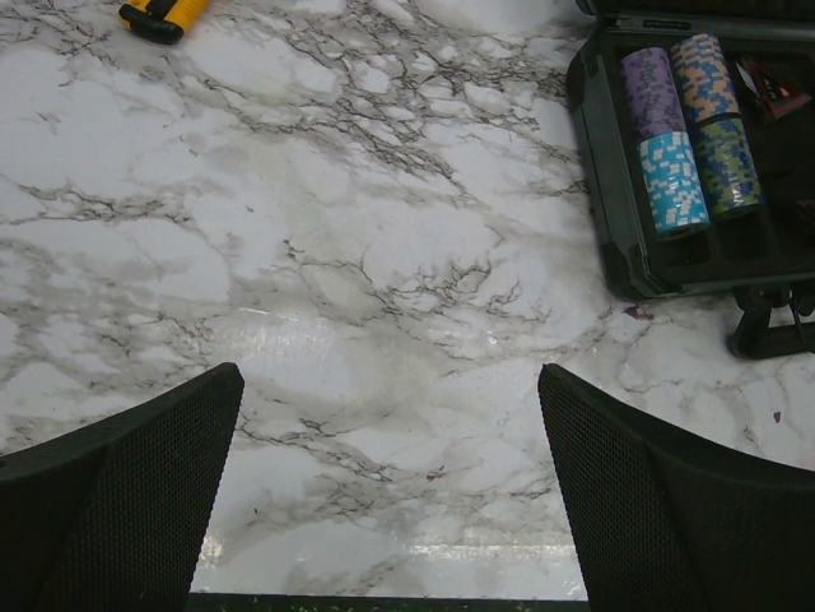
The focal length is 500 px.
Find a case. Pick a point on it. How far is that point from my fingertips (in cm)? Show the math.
Where the fingertips would meet: pixel (389, 375), depth ≈ 14.9 cm
Case: pixel (757, 258), depth ≈ 36.8 cm
Forward = object depth - fingertip depth = 36.8 - 14.9 = 21.9 cm
Right of the fingertips ≈ 26.4 cm
Down from the fingertips ≈ -5.9 cm
Total distance = √(forward² + right² + down²) = √(21.9² + 26.4² + (-5.9)²) = 34.8 cm
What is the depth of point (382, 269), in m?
0.352
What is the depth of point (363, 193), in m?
0.360
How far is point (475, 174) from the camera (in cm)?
38.4
